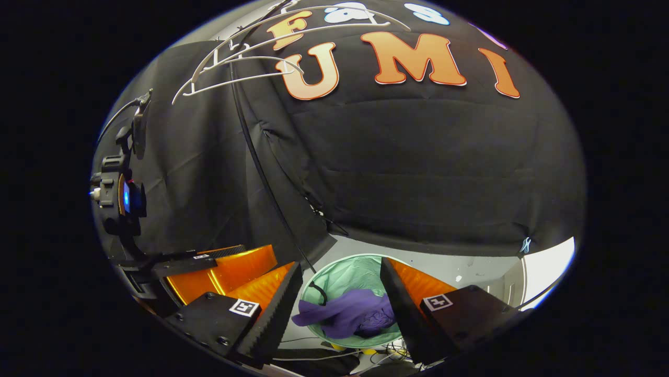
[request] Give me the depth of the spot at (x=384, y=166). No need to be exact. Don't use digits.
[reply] Sixty-eight centimetres.
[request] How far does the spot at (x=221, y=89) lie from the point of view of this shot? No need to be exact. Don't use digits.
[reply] Fifty-six centimetres.
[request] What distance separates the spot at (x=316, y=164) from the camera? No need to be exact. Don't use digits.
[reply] Eighty-three centimetres.
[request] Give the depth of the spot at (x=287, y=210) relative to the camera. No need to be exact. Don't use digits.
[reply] Ninety-six centimetres.
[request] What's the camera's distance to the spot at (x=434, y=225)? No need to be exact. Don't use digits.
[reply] Seventy-five centimetres.
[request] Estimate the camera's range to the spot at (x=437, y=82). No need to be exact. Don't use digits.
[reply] Thirty-nine centimetres.
